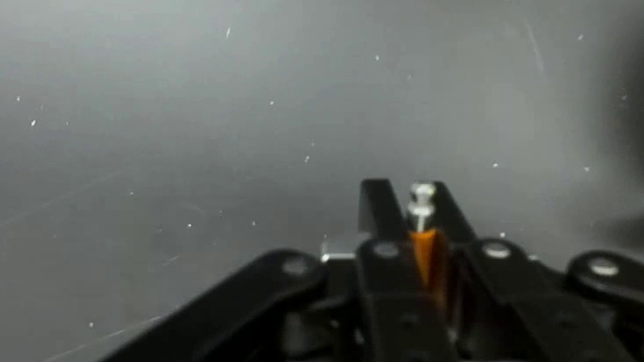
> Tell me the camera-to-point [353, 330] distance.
Approximately 5.0 inches
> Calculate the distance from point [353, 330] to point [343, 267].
Approximately 0.5 inches
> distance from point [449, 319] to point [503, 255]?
Approximately 0.7 inches
